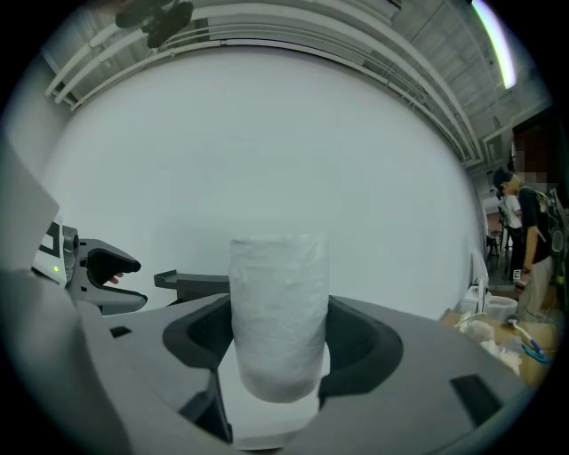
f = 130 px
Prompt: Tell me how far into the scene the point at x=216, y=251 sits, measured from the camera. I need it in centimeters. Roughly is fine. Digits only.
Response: 31

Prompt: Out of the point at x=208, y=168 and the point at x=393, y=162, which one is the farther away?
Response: point at x=393, y=162

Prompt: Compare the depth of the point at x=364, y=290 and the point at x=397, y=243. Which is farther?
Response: point at x=397, y=243

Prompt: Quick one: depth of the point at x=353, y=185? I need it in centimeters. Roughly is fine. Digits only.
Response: 42

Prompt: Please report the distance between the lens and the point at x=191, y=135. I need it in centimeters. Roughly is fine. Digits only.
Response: 34

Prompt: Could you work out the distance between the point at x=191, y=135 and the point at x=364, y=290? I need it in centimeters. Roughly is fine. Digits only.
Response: 76

